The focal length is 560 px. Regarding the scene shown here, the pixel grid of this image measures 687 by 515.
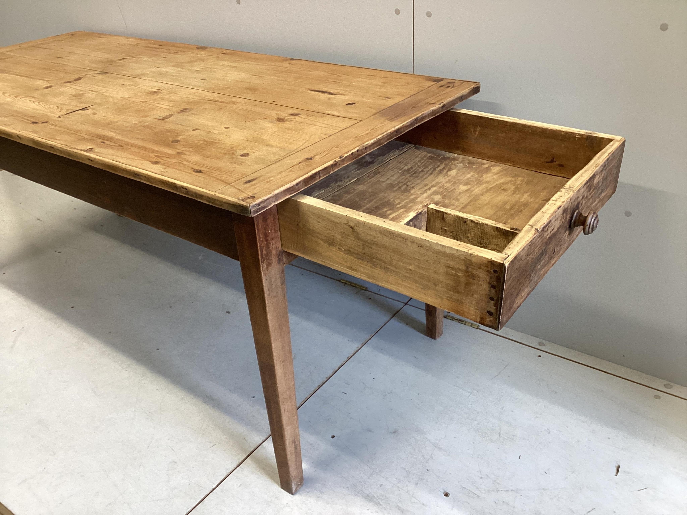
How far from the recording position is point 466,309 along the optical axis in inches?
33.4

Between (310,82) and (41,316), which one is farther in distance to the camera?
(41,316)

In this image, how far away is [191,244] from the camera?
2.35 m

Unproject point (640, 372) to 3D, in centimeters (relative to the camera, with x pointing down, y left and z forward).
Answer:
(32, -83, 158)

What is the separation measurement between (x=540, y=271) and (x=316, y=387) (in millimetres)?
872

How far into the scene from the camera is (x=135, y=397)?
160 cm

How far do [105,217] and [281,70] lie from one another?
4.64 feet

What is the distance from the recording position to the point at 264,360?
1.14 metres

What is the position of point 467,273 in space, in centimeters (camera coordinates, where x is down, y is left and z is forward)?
(2, -18, 81)

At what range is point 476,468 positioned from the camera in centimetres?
134

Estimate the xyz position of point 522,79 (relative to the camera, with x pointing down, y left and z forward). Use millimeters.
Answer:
(-451, -453, 1428)

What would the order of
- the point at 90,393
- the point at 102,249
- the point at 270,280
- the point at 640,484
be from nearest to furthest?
the point at 270,280
the point at 640,484
the point at 90,393
the point at 102,249

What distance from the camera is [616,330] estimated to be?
157 centimetres

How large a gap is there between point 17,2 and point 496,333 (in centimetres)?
267

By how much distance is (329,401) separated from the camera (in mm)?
1562

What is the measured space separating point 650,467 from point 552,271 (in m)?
0.55

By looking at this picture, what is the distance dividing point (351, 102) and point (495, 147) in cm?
35

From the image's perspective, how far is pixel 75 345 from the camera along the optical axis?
1.81 m

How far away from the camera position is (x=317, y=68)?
1583 mm

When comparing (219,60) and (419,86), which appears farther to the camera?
(219,60)

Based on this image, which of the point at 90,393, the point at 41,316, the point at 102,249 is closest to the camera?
the point at 90,393

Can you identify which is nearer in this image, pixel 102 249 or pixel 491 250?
pixel 491 250

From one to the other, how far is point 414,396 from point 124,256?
4.49ft
